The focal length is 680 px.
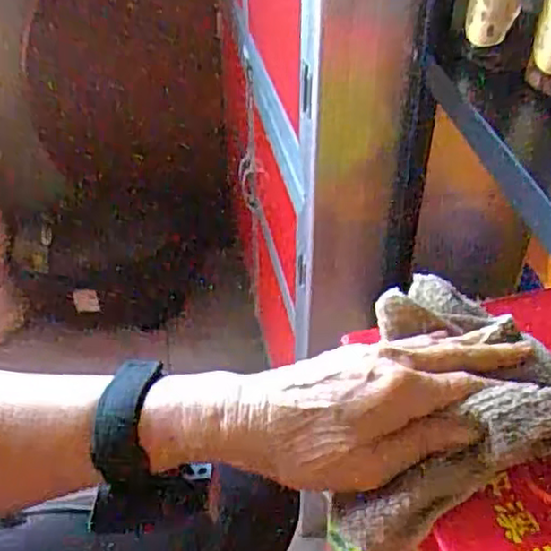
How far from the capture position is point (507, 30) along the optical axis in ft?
1.786

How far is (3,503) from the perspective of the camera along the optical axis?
36.5 centimetres

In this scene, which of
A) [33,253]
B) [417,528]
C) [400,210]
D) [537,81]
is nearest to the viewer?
[417,528]

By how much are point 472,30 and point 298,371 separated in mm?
347

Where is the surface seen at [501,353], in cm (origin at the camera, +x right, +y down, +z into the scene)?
(13.3, 4.6, 38.1)

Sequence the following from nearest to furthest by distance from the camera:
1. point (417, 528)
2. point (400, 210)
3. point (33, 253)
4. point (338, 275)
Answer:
point (417, 528) → point (400, 210) → point (338, 275) → point (33, 253)

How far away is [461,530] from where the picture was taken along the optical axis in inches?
12.77

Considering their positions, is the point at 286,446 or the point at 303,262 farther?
the point at 303,262

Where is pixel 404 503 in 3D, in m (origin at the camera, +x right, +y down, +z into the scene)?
(0.065, 0.115, 0.326)

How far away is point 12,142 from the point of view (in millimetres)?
1230

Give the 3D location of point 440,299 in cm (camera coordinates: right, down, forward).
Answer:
(11.0, 1.7, 44.0)

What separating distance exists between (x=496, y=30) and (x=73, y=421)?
17.06 inches

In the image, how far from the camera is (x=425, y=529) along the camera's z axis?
1.068 feet

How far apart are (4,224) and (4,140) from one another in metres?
0.157

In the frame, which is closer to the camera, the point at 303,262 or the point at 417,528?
the point at 417,528

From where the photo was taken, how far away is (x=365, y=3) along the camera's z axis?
69.4 cm

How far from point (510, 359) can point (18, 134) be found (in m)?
1.052

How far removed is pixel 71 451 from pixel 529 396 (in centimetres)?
23.9

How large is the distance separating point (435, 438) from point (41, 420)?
0.202 meters

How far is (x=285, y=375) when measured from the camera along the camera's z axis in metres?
0.359

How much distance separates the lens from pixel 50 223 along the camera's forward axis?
131.8 centimetres

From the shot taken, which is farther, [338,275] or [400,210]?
[338,275]

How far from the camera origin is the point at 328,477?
331 mm
